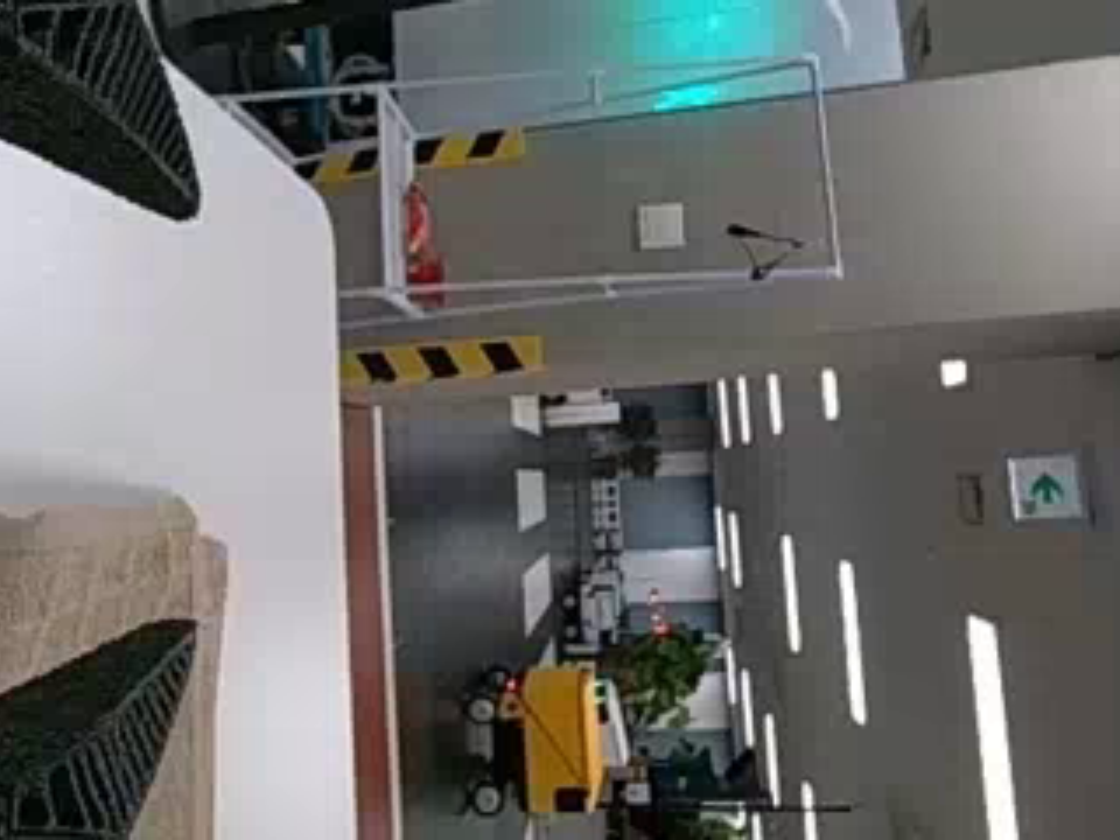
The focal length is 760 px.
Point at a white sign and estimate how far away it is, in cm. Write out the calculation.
Position in the image: (1048, 495)
Edge pixels: (1048, 456), (1048, 519)
Apparent size = 519 - 456 = 63 px
Actual size: about 23.1 cm
Depth = focal length * actual size / apparent size = 760 * 23.1 / 63 = 278.7 cm
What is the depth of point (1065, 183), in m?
1.961
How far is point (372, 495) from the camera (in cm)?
312.3
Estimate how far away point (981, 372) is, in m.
3.584
